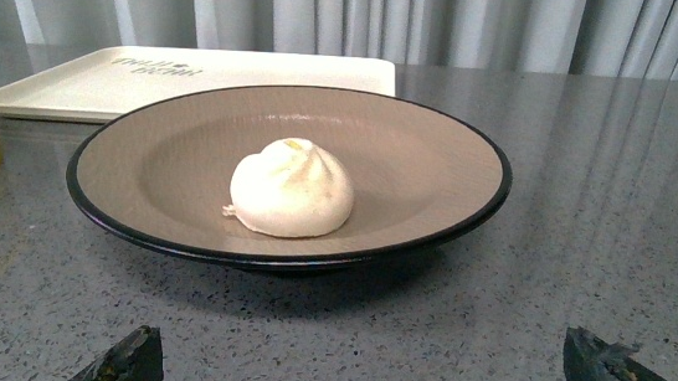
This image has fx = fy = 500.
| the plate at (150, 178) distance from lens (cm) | 25.7 |
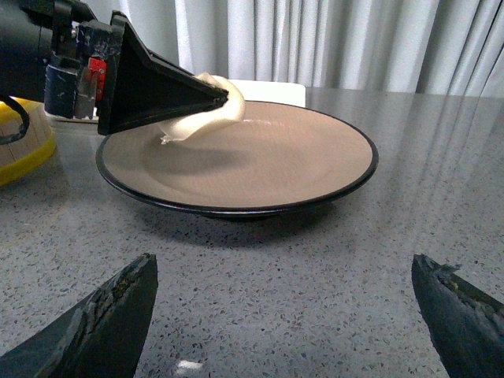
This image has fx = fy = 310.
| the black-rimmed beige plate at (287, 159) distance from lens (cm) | 29.4 |
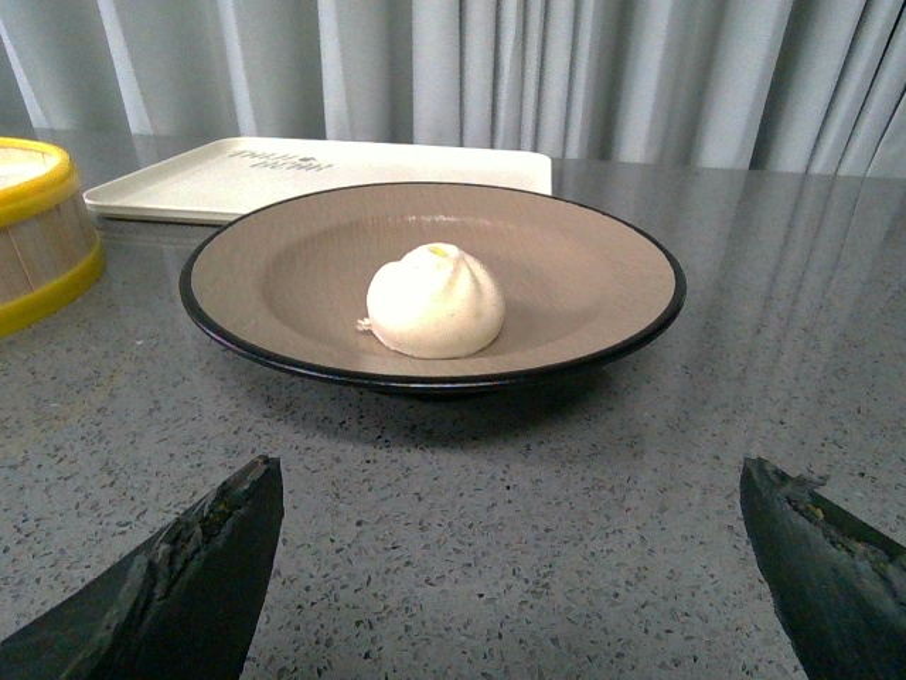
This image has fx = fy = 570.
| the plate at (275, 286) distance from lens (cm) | 25.7 |
